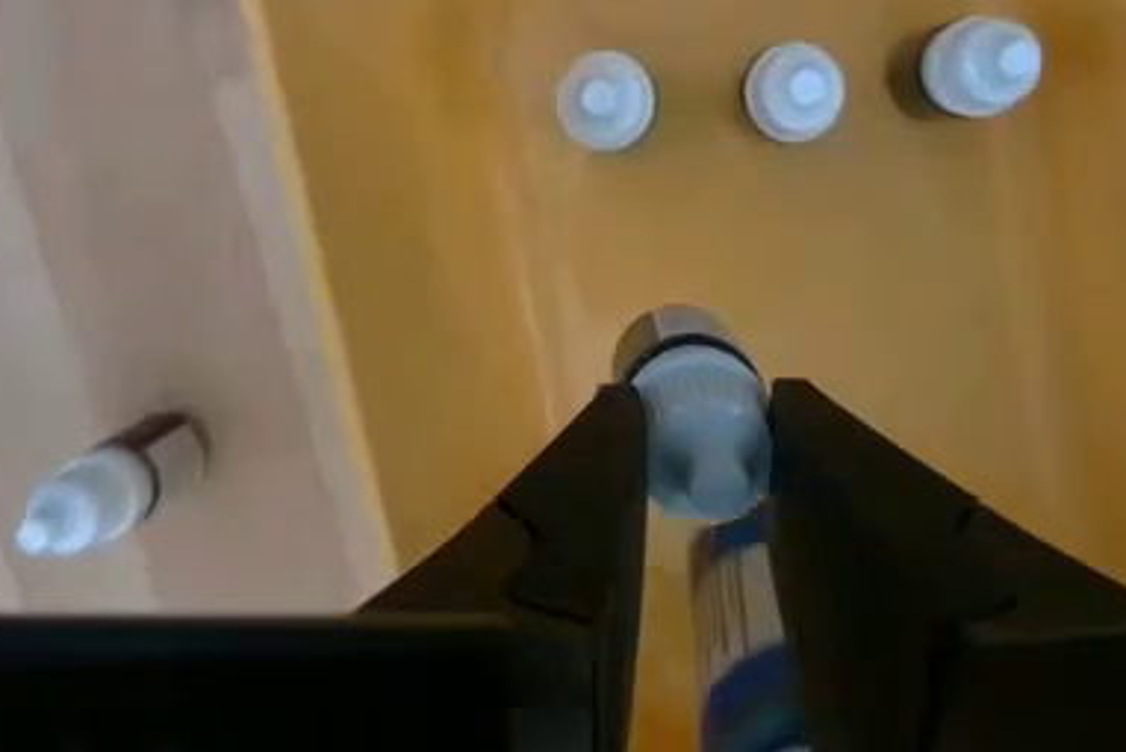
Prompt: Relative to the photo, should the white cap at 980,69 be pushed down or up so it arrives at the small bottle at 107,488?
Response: down

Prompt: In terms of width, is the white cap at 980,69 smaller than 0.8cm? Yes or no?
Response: no

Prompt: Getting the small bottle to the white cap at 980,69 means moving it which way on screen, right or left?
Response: right

